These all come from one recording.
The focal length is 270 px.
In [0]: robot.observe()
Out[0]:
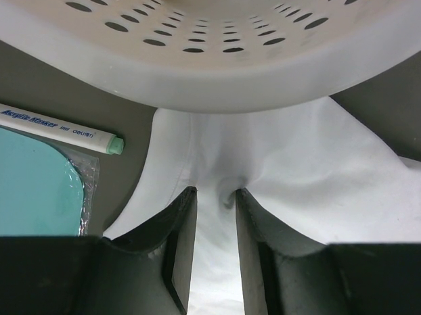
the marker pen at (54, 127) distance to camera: 16.0 centimetres.
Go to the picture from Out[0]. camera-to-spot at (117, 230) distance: 19.9 centimetres.
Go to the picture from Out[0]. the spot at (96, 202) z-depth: 19.1 centimetres.
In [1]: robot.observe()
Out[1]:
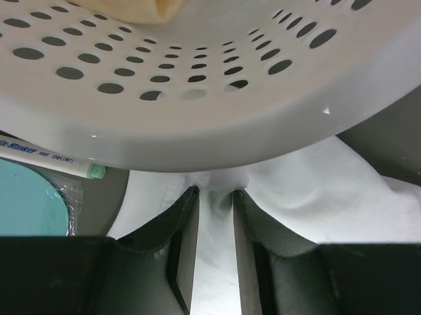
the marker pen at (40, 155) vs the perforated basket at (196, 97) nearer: The perforated basket.
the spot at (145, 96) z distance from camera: 7.3 centimetres.
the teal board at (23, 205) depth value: 18.5 centimetres.
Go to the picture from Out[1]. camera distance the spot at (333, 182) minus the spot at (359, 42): 8.8 centimetres.
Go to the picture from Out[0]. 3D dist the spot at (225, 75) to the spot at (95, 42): 3.1 centimetres.
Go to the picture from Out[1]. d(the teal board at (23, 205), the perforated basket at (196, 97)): 17.9 centimetres.
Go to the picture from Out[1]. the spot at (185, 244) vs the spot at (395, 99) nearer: The spot at (395, 99).
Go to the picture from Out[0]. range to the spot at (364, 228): 16.1 centimetres.
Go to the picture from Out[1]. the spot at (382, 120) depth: 13.5 centimetres.
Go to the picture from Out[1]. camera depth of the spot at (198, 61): 9.8 centimetres.
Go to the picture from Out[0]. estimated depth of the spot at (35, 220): 20.5 centimetres.
